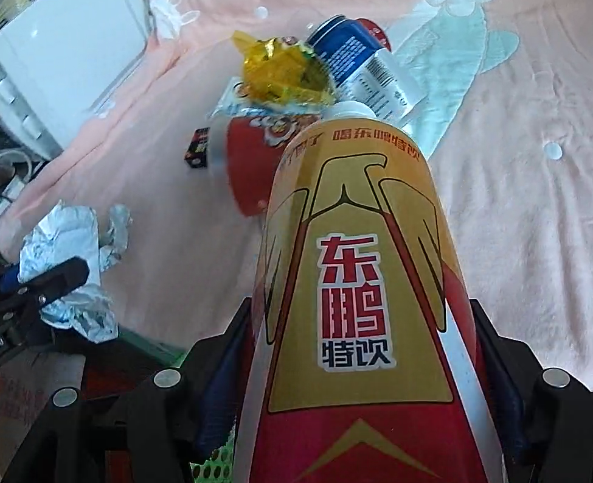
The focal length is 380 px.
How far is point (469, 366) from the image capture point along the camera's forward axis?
81 mm

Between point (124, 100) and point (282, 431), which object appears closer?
point (282, 431)

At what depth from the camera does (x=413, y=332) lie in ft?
0.273

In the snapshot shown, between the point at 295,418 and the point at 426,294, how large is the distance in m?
0.044

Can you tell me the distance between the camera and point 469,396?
7.5 cm

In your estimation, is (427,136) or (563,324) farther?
(427,136)

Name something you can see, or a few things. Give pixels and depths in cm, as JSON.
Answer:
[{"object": "yellow-and-red drink bottle", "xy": [360, 326], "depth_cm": 8.5}, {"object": "blue-and-silver can", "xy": [360, 64], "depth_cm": 28.4}]

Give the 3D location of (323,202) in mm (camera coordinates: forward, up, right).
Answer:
(105, 11, 7)

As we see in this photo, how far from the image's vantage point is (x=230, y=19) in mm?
567

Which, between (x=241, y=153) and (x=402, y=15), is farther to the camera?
(x=402, y=15)

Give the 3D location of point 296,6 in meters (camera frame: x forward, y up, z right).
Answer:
(0.512, 0.370, -0.013)

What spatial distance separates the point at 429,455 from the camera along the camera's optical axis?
0.214ft

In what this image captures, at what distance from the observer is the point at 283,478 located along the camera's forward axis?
0.232 ft

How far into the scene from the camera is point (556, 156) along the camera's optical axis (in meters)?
0.263

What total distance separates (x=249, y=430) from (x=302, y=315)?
32 millimetres

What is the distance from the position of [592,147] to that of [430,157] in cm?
15.9

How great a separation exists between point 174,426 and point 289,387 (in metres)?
0.028

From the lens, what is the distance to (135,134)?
0.481 m
